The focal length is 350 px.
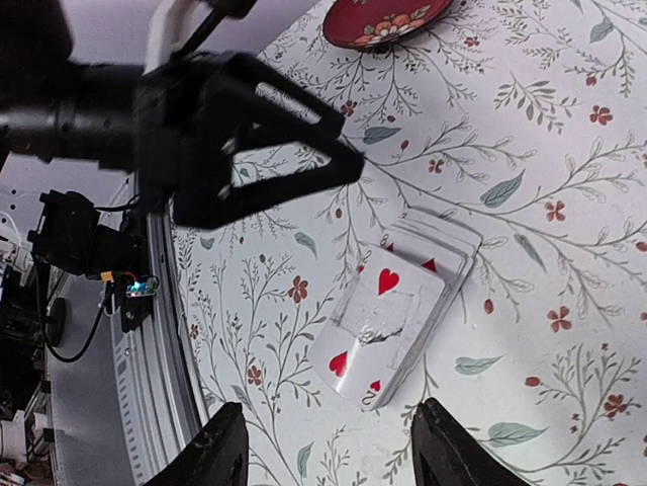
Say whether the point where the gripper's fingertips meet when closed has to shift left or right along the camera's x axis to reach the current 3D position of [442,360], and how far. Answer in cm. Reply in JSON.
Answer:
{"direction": "right", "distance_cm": 6.5}

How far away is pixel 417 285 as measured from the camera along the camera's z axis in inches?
7.12

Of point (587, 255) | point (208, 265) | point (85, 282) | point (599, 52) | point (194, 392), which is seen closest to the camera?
point (587, 255)

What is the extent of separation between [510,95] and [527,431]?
216 mm

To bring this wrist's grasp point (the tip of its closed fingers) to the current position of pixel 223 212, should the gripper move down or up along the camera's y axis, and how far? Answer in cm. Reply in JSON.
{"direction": "up", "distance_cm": 6.5}

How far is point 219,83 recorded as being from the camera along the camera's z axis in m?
0.12

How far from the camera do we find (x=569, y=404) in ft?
0.43

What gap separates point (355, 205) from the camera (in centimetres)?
25.2

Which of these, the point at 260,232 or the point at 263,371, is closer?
the point at 263,371

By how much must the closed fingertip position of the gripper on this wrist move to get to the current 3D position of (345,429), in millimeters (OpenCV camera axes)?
(11, 67, 103)

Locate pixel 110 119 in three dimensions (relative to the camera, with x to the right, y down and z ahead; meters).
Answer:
(-0.103, -0.058, 0.137)

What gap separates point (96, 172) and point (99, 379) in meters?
0.36

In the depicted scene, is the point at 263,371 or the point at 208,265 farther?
the point at 208,265

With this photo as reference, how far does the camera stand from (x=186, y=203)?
13.9 centimetres

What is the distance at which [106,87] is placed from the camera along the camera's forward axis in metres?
0.13

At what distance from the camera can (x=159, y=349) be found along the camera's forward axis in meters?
0.33

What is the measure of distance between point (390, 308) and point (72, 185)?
61.6cm

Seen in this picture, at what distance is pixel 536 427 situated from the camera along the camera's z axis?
0.453ft

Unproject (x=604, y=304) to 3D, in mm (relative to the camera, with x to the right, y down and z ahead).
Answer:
(147, 33, 139)

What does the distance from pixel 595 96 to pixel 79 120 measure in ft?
1.01

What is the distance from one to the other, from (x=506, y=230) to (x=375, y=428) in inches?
5.59

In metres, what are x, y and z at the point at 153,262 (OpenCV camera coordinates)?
(-0.215, 0.027, 0.395)

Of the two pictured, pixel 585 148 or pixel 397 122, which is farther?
pixel 397 122

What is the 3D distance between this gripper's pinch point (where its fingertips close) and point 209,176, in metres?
0.10

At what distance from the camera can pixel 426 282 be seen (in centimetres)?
18.0

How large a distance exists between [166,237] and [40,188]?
0.35m

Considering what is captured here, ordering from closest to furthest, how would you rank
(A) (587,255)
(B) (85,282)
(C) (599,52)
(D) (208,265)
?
(A) (587,255) → (C) (599,52) → (D) (208,265) → (B) (85,282)
